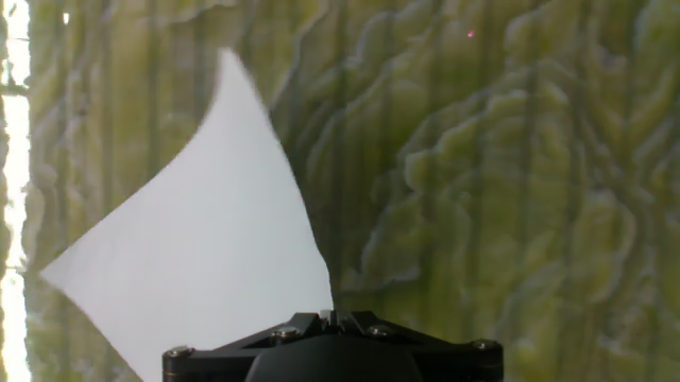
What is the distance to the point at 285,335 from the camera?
0.133 meters

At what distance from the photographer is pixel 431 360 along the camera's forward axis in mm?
119

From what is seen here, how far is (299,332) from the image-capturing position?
136mm
